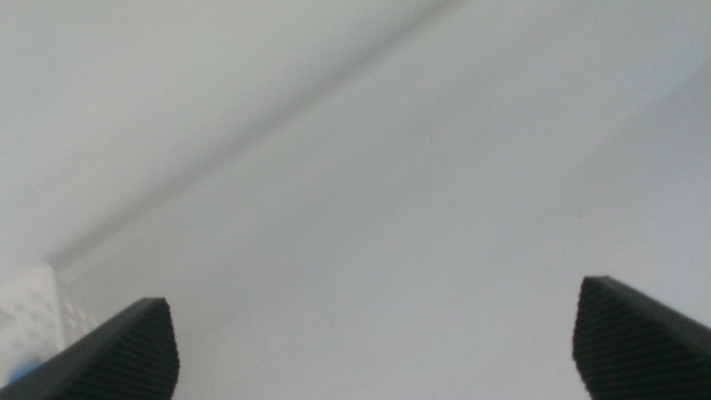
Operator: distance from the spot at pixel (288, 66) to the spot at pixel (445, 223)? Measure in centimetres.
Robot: The distance is about 27 centimetres.
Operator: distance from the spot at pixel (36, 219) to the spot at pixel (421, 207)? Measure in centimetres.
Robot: The distance is about 43 centimetres.
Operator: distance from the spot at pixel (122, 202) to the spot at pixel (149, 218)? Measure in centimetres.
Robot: The distance is about 4 centimetres.
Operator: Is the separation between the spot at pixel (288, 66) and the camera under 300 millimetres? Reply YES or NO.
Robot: NO
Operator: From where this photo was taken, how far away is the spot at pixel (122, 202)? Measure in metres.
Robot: The spot at pixel (122, 202) sits about 0.62 metres away.
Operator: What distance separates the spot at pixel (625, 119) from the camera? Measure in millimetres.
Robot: Looks like 492 millimetres.
